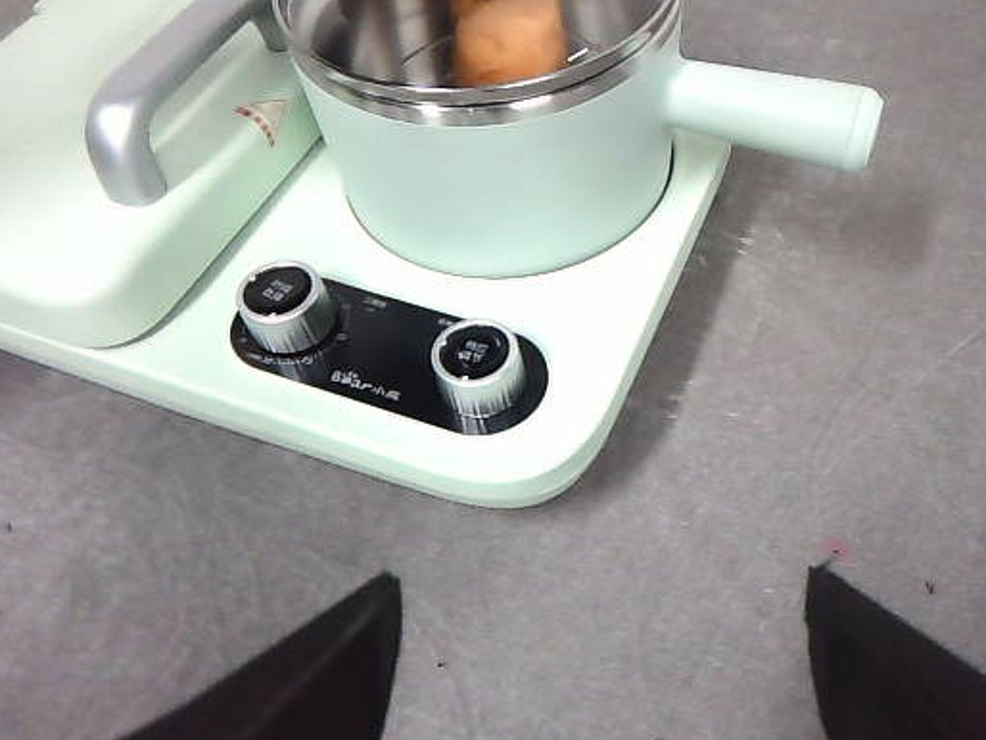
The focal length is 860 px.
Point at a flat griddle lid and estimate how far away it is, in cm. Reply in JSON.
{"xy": [48, 186], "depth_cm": 35.7}
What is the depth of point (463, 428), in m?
0.323
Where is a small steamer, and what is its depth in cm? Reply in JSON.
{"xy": [518, 154], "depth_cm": 31.6}
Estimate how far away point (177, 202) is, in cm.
35.3
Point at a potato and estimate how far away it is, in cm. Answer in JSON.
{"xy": [505, 22], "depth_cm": 33.5}
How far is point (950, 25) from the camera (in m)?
0.548
